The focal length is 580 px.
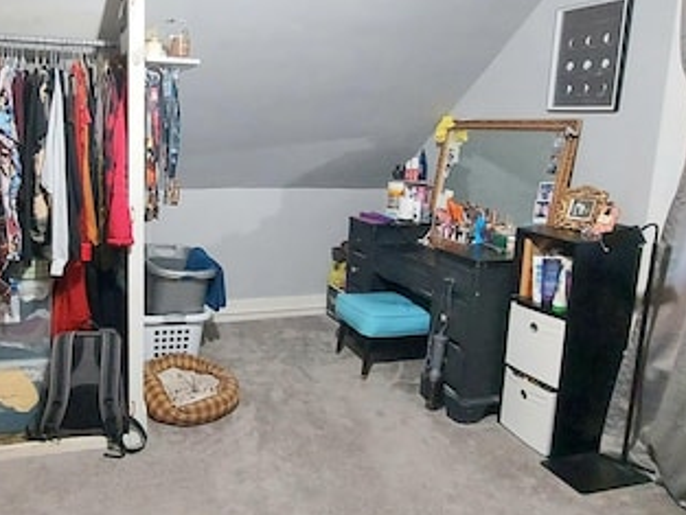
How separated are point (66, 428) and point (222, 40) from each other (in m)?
1.90

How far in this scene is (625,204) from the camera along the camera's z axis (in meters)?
2.76

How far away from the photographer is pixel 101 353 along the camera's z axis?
2238 millimetres

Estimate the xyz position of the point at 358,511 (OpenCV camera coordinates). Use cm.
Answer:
(3, 88, 211)

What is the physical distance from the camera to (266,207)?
12.8 ft

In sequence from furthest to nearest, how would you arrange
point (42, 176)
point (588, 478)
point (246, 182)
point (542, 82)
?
1. point (246, 182)
2. point (542, 82)
3. point (588, 478)
4. point (42, 176)

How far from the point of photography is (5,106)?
182cm

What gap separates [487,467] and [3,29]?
8.72 feet

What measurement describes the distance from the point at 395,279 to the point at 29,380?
2024 millimetres

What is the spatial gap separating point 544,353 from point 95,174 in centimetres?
194

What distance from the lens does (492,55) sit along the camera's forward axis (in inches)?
133

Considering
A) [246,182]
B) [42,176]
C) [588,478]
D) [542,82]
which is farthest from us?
[246,182]

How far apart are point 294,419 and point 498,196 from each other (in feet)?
5.24

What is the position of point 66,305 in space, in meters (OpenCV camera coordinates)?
(-1.18, 0.21, 2.30)

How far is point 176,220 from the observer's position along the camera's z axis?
3615 millimetres

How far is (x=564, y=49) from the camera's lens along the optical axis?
2.99 m

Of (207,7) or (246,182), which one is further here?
(246,182)

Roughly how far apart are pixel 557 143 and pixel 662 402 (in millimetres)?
1205

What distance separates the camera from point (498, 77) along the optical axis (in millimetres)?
3397

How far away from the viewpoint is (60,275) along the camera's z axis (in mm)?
2109

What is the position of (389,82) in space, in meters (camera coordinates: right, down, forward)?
(0.22, -0.99, 3.34)

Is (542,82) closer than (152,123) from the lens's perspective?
No

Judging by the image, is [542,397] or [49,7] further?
[542,397]
